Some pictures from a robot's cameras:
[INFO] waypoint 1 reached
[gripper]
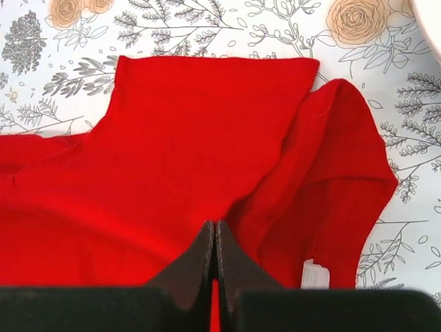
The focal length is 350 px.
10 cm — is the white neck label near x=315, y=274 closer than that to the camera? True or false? false
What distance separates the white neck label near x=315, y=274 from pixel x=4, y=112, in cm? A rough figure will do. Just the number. 33
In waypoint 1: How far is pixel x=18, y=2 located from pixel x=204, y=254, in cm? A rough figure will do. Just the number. 38
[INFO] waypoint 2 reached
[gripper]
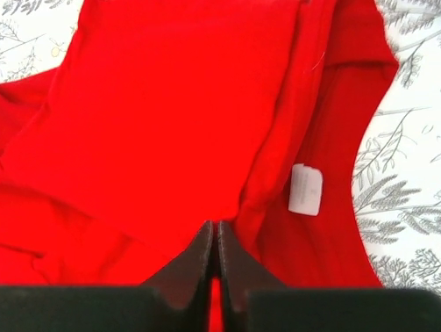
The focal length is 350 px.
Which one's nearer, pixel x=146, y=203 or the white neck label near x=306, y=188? white neck label near x=306, y=188
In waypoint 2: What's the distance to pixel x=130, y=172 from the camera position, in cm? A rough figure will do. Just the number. 23
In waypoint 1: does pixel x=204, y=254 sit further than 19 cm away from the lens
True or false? false
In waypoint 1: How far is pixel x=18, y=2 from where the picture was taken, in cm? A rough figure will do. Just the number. 36
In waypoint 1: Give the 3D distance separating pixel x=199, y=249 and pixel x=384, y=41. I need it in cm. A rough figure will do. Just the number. 20
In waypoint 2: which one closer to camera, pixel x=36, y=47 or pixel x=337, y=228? pixel x=337, y=228
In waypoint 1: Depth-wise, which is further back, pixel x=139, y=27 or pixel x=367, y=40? pixel x=139, y=27
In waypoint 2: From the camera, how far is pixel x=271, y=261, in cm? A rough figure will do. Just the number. 20
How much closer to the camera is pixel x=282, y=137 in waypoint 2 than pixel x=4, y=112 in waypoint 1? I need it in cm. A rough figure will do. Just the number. 17
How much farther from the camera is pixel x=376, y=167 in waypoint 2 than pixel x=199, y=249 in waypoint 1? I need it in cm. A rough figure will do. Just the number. 8
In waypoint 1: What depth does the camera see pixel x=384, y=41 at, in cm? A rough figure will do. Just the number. 23
